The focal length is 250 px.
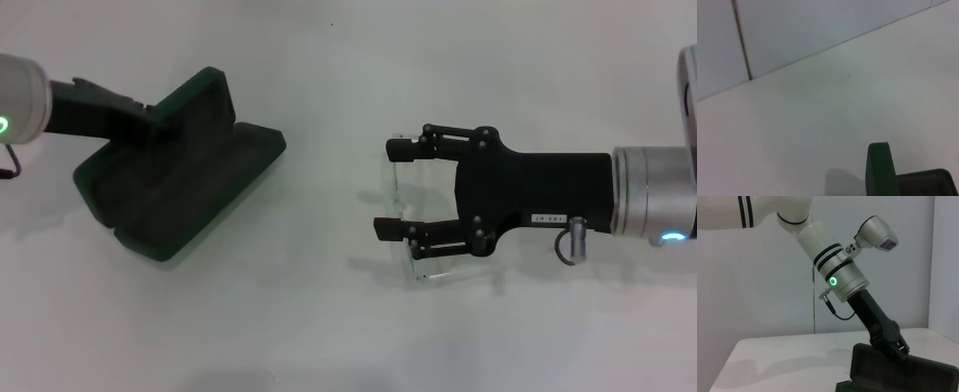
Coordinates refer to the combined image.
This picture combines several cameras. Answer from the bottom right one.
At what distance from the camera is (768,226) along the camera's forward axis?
0.679m

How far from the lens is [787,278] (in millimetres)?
718

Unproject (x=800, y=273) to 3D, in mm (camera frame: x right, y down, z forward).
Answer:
(-89, -61, 722)

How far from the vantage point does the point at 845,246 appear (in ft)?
2.384

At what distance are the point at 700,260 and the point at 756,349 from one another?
0.282 m

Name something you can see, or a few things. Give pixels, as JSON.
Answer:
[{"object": "case", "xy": [902, 372]}]

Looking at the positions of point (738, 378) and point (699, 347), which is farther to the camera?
point (699, 347)

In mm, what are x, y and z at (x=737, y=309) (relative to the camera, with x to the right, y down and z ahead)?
(-267, 45, 714)

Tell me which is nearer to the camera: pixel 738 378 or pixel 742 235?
pixel 738 378

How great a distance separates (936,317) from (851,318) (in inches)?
10.28

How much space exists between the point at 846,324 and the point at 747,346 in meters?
0.299

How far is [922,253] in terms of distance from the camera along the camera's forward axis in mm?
773

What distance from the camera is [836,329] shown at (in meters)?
0.779

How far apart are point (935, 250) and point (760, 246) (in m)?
0.511

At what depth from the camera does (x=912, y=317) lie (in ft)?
2.672

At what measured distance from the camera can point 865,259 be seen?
74.6 cm

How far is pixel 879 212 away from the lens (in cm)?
72.2
